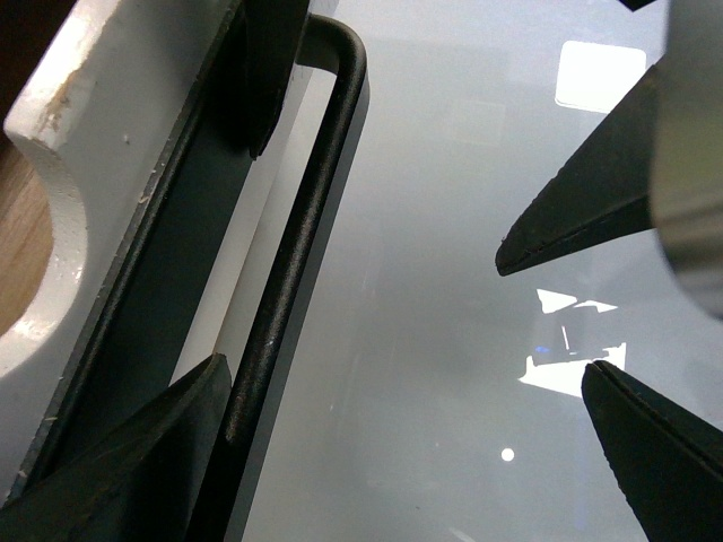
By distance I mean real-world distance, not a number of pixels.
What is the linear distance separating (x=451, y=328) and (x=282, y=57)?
0.598 ft

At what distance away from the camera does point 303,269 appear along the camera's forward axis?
91mm

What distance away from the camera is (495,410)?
0.235m

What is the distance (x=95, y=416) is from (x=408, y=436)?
0.177 metres

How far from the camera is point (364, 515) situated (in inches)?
8.76

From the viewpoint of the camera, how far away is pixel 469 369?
0.244m

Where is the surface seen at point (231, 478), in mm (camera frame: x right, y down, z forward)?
(-23, 36, 80)

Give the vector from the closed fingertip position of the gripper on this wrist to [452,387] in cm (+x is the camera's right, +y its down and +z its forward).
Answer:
(4.0, 3.8, 14.0)

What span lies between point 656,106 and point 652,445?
2.49 inches

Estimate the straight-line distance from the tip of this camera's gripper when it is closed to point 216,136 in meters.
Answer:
0.070

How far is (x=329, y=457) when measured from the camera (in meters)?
0.234

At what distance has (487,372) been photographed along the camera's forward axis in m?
0.243

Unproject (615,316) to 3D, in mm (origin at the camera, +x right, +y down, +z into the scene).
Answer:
(139, 21, 246)

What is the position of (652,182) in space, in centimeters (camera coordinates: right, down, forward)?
(5.6, -1.8, 8.6)

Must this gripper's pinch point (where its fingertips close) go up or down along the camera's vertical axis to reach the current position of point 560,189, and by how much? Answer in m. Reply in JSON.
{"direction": "up", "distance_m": 0.043}

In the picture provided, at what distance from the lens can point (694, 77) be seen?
0.073 m

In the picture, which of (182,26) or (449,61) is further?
(449,61)

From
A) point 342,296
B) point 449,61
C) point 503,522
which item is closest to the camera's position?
point 503,522

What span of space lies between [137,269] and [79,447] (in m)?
0.034

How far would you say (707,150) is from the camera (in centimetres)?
7.3

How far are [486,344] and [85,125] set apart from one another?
0.217 meters

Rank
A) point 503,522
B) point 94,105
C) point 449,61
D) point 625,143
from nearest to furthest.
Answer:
point 94,105 → point 625,143 → point 503,522 → point 449,61

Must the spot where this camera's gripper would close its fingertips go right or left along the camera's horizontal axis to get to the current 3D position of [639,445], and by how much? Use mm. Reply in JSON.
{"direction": "right", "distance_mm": 43}

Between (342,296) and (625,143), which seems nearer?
(625,143)

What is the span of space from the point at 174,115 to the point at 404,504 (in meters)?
0.205

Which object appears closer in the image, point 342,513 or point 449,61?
point 342,513

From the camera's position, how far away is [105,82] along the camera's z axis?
7.7cm
